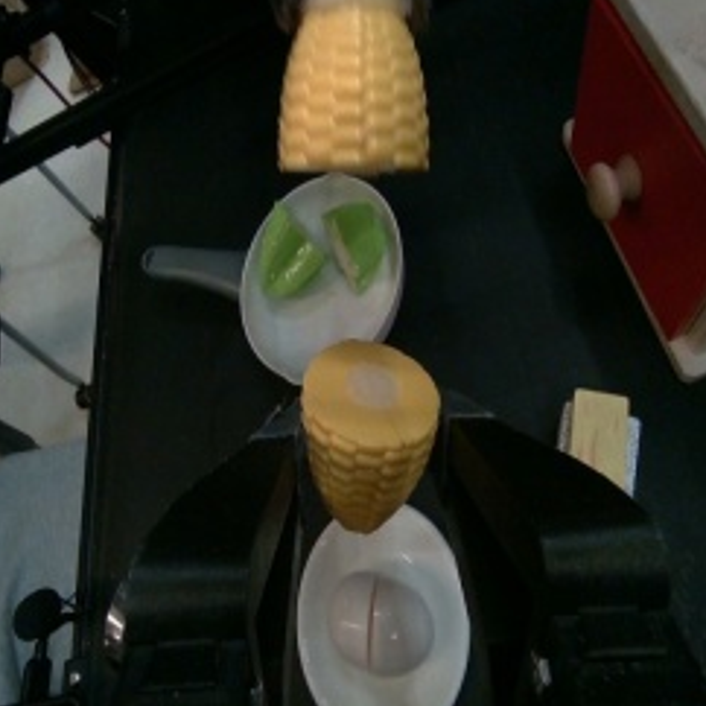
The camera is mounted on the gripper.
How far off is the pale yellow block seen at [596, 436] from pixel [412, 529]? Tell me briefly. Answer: Just about 115 mm.
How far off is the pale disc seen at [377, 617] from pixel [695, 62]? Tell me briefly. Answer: Just about 254 mm.
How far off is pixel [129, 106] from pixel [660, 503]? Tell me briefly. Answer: Just about 625 mm.
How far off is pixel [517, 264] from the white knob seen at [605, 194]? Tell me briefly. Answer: Just about 87 mm.
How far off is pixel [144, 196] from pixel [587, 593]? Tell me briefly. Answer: Just about 539 mm.
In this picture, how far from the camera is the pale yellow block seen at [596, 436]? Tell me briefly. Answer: Roughly 257 mm.
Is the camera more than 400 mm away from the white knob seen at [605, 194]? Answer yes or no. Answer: no
